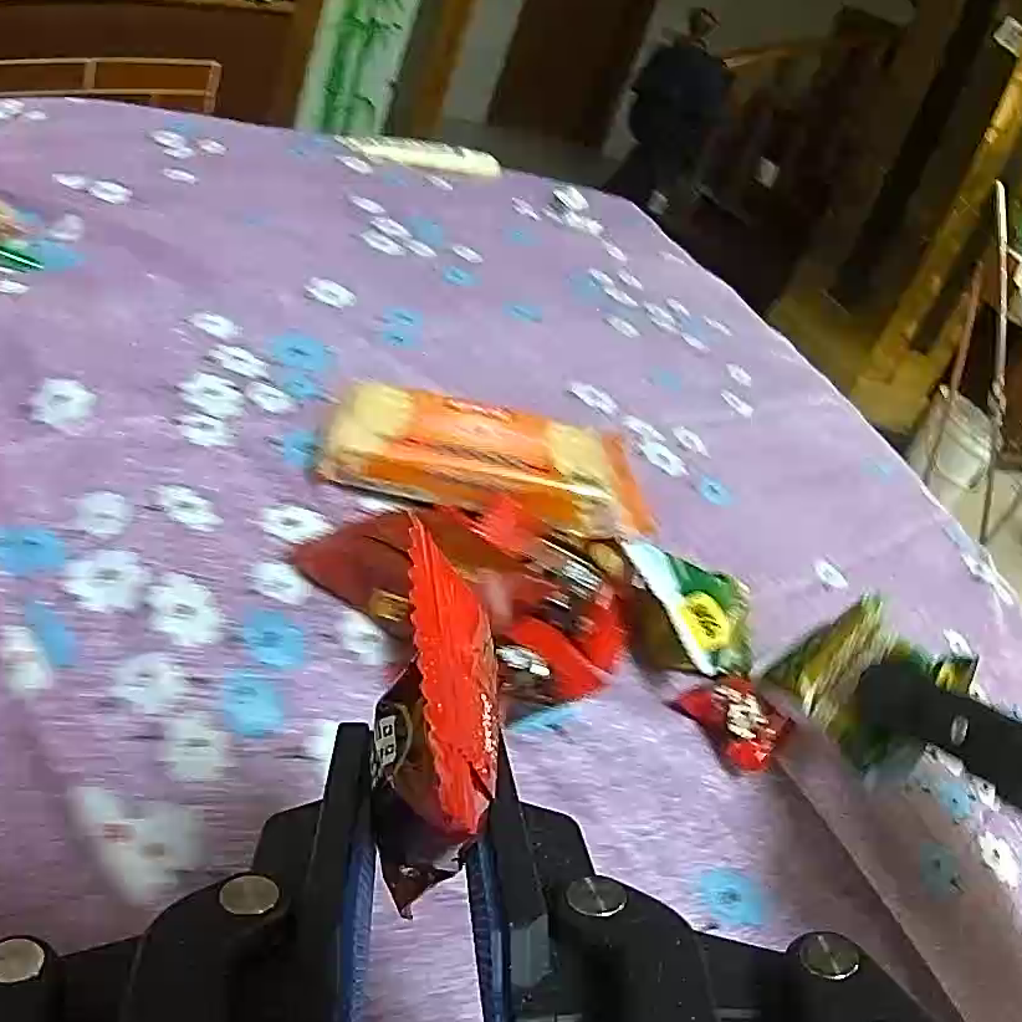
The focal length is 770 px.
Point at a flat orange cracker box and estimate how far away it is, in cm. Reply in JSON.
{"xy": [473, 455], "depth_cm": 27.8}
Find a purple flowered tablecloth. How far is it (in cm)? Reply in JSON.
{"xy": [423, 286], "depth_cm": 44.1}
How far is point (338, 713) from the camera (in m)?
0.21
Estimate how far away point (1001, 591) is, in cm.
36.6
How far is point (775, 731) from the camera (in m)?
0.23
